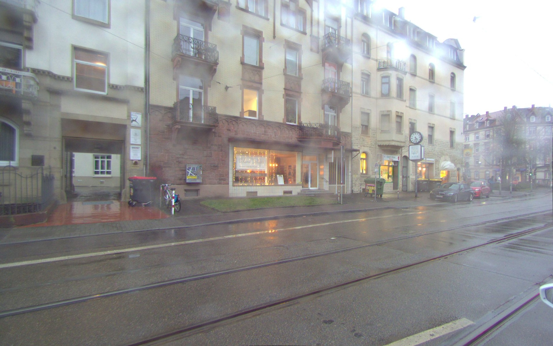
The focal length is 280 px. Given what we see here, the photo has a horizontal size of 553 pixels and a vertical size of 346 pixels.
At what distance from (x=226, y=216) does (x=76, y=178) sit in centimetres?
3194

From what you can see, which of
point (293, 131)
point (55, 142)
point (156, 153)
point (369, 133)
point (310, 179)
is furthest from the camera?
point (369, 133)

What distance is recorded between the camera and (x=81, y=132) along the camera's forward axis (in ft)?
47.1

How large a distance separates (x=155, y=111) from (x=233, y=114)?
15.4 ft

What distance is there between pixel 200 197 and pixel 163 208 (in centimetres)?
474

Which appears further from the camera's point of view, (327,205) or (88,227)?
(327,205)

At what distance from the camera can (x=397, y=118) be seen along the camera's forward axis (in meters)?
27.2

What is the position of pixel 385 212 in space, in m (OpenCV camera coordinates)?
(4.61, 1.56, 12.23)

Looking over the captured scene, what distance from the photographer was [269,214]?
443 inches

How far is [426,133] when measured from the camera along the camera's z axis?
104 ft

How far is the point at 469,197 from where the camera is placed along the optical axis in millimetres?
23398

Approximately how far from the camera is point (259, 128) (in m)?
19.4

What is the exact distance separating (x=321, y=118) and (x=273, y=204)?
11.5 metres

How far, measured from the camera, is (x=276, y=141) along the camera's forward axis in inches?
760

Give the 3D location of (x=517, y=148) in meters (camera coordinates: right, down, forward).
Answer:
(40.74, -4.34, 48.39)

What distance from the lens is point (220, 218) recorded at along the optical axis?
10.1 metres

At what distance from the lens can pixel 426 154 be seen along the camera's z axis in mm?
32041

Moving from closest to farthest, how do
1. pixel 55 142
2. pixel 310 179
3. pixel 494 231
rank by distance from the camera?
pixel 494 231 → pixel 55 142 → pixel 310 179

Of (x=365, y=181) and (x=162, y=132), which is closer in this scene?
(x=162, y=132)

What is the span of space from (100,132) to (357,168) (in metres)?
19.5

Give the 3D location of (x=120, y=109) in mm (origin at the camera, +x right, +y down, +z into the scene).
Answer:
(-8089, -3231, 14519)

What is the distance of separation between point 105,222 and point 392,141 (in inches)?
951

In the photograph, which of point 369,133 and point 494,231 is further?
point 369,133
